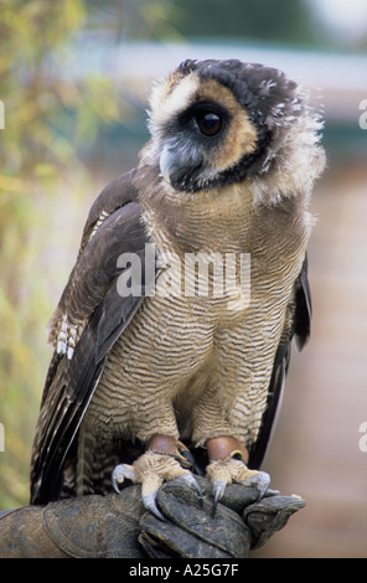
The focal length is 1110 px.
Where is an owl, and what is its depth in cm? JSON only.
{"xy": [184, 294], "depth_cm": 92.1}
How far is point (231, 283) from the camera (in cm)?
92.1
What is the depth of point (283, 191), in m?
0.914
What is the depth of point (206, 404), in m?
1.019
